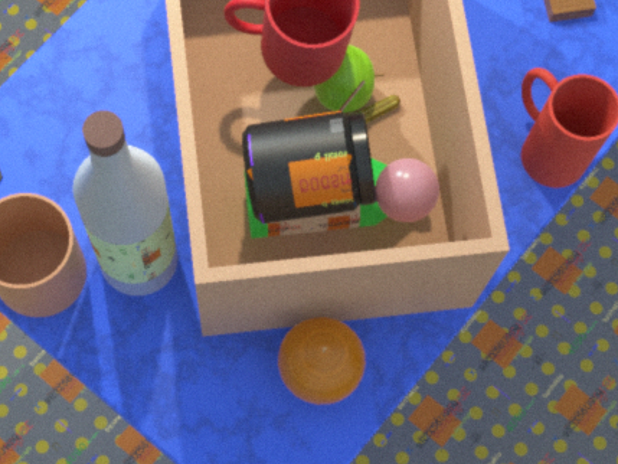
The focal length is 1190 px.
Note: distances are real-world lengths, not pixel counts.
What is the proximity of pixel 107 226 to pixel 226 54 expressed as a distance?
1.081 ft

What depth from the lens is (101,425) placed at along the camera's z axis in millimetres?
1796

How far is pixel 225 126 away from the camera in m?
1.20

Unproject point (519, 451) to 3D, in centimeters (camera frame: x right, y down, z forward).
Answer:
(31.9, 33.4, 181.6)

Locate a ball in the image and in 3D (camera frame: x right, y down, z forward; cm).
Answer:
(406, 190), at (8.5, -3.5, 103.7)

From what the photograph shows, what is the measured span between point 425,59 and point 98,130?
1.415 feet

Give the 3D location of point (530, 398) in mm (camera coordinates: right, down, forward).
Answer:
(342, 257, 1845)

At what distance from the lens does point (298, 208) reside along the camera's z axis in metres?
1.03

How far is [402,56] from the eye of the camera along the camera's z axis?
1230mm

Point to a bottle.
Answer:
(124, 209)

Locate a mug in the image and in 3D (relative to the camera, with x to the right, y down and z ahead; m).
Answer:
[578,114], at (0.261, -0.114, 1.171)

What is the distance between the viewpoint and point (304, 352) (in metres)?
1.05

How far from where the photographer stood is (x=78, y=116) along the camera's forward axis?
1194mm

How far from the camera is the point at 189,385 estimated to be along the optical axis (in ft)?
3.63

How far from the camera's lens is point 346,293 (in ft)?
3.43
